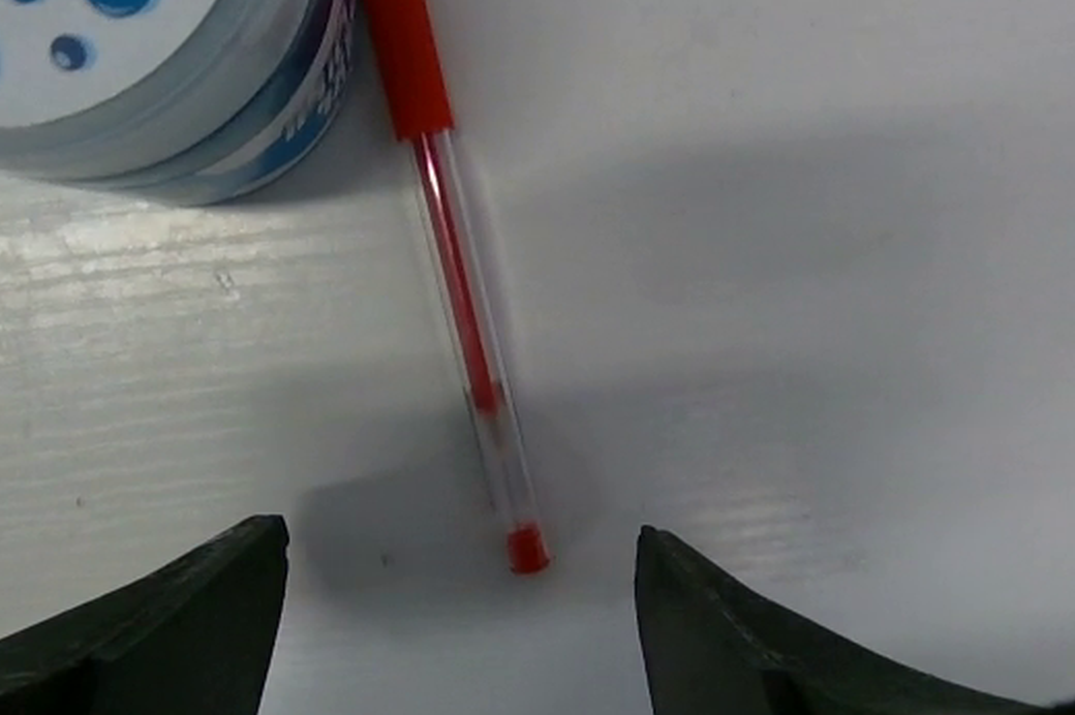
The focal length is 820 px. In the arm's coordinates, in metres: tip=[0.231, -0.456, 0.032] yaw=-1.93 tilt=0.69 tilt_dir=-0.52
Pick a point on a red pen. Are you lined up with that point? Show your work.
Red pen: at (462, 263)
Going straight down, the gripper lands at: (448, 521)
Offset right in the image ≈ 0.003 m
Offset up in the image ≈ 0.050 m
Image right, in the arm's axes = (cos(yaw), sin(yaw)) = (cos(-1.93), sin(-1.93)) = (-0.352, -0.936)
Image up, in the arm's axes = (-sin(yaw), cos(yaw)) = (0.936, -0.352)
Move = offset right · image right + offset up · image up = 0.003 · (-0.352, -0.936) + 0.050 · (0.936, -0.352) = (0.046, -0.020) m
New position = tip + move = (0.231, -0.456) + (0.046, -0.020) = (0.277, -0.476) m
Distance to move = √(0.046² + (-0.020)²) = 0.050 m
Lined up (within 0.02 m)? 0.050 ≥ 0.02, so no
